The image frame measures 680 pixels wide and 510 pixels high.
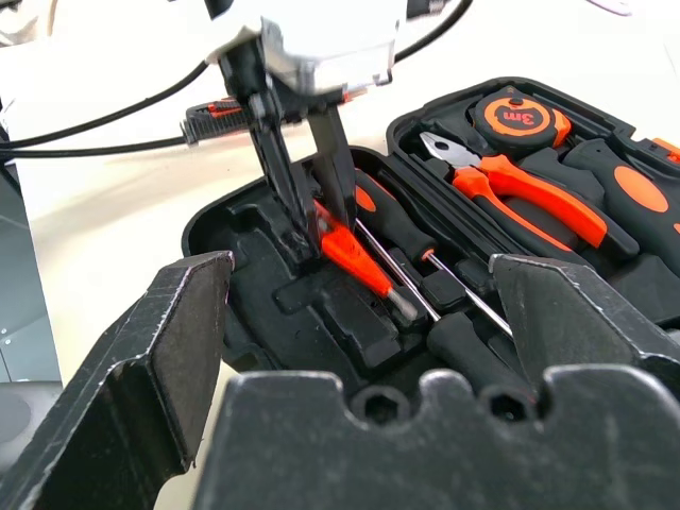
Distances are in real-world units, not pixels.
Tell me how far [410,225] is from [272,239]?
0.270 ft

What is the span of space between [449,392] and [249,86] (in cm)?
16.5

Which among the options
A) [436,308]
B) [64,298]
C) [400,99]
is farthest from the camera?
[400,99]

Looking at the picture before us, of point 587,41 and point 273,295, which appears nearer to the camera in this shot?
point 273,295

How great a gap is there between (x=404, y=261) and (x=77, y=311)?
0.642ft

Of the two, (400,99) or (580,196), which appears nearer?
(580,196)

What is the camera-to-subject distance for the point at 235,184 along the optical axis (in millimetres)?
310

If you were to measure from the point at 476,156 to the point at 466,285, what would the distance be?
0.326ft

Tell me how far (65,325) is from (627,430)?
0.276 meters

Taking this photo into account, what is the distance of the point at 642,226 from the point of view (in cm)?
22.2

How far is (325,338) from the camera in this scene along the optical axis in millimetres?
216

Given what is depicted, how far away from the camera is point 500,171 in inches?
10.11

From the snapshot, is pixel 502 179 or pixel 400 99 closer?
pixel 502 179

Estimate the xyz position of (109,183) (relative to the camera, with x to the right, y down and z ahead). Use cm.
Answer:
(-17.4, -5.5, 32.2)

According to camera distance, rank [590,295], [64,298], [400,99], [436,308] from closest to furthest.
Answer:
[590,295]
[436,308]
[64,298]
[400,99]

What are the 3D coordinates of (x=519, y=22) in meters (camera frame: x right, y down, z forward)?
(0.189, -0.238, 0.427)

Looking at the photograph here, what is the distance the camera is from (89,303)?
0.252 m

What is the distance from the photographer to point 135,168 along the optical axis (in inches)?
13.01

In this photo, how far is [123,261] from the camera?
27.2 centimetres

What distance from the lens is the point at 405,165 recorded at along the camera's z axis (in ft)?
0.878

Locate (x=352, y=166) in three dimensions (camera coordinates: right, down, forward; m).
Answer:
(0.009, -0.047, 0.226)

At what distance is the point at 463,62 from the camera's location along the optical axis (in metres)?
0.388

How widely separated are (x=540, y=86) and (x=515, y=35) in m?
0.141
